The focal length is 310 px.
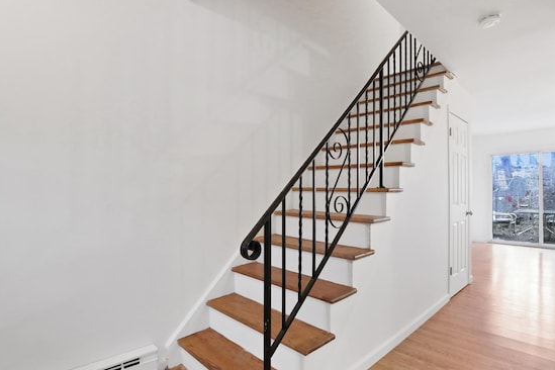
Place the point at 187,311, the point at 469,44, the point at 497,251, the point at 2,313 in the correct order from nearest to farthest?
the point at 2,313
the point at 187,311
the point at 469,44
the point at 497,251

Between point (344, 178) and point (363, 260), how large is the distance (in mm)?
1003

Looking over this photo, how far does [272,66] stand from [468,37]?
1632mm

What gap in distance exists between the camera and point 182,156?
2.14 m

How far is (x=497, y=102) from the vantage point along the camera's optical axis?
463 cm

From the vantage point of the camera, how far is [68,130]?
5.57ft

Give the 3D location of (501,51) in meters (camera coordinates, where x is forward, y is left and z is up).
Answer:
(2.88, -2.01, 1.20)

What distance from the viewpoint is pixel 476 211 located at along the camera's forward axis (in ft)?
24.7

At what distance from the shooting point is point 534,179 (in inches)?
270

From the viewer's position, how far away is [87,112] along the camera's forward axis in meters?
1.77

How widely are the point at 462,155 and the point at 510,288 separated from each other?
1.75 meters

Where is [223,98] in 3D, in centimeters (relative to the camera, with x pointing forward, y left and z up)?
(238, 42, 67)

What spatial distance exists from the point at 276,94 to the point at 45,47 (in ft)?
5.51

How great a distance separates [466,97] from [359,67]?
1403 millimetres

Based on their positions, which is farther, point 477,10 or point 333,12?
point 333,12

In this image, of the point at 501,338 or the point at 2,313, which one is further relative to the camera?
the point at 501,338

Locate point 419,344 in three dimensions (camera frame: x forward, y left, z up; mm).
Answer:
(2397, -1110, -1256)

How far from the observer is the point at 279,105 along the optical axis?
279 cm

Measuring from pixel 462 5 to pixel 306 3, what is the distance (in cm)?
140

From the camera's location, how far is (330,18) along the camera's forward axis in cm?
329

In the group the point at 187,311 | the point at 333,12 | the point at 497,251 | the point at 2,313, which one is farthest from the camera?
the point at 497,251

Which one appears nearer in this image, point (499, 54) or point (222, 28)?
point (222, 28)

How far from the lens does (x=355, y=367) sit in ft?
6.39
